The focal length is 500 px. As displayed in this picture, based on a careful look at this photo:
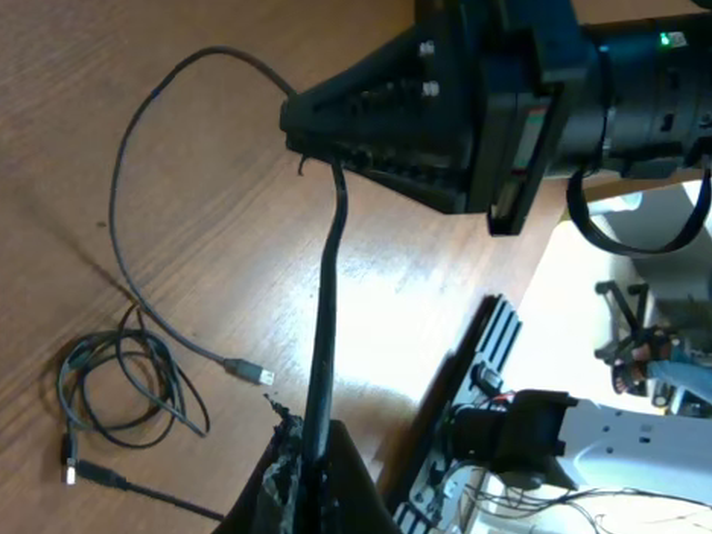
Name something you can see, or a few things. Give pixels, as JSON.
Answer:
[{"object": "strand", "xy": [329, 285]}]

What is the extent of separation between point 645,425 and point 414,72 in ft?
1.213

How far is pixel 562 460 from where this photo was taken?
1.444 ft

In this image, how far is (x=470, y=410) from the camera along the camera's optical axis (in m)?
0.557

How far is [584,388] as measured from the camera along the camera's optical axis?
8.141ft

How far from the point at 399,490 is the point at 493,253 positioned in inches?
13.65

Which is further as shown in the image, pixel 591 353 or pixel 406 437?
pixel 591 353

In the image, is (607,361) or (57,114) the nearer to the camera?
(57,114)

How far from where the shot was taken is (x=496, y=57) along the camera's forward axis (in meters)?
0.160

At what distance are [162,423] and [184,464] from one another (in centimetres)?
4.0

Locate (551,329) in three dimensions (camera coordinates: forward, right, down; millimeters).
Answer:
(2370, 908, 292)

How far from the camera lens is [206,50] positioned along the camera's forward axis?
0.473 metres

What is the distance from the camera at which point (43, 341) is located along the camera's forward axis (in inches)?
13.83

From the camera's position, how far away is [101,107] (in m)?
0.404

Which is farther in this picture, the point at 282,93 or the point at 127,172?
the point at 282,93

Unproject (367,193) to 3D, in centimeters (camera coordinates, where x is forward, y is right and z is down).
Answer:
(57.8, 1.2, -8.5)

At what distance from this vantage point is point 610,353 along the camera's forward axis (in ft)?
8.795

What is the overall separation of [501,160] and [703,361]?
273.2 centimetres
